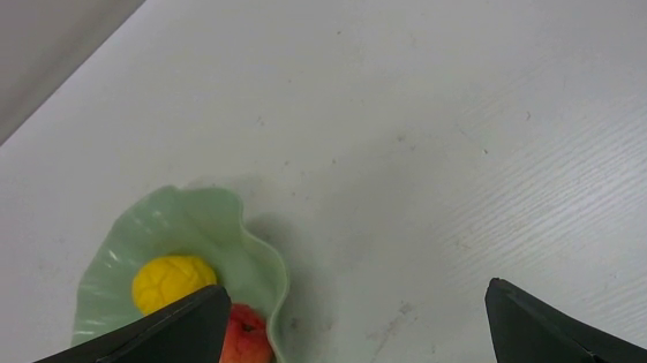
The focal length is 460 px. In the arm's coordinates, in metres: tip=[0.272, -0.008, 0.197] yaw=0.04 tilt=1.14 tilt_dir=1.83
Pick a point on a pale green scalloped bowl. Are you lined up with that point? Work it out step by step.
Pale green scalloped bowl: at (198, 221)
Where the gripper would land if it went straight down: (484, 312)
Error right in the picture: about -0.217 m
Error up in the picture: about 0.080 m
Picture right, in the arm's axes = (cos(yaw), sin(yaw)) = (cos(0.04), sin(0.04)) = (0.999, 0.040)
Picture up, in the arm's axes = (-sin(yaw), cos(yaw)) = (-0.040, 0.999)
Move = error right * picture right + error up * picture up = -0.217 * (0.999, 0.040) + 0.080 * (-0.040, 0.999) = (-0.220, 0.071) m
New position = tip + move = (0.272, -0.008) + (-0.220, 0.071) = (0.052, 0.063) m
Distance to move = sqrt((-0.220)^2 + 0.071^2) = 0.231 m
Lined up (within 0.02 m)? 0.231 >= 0.02, so no
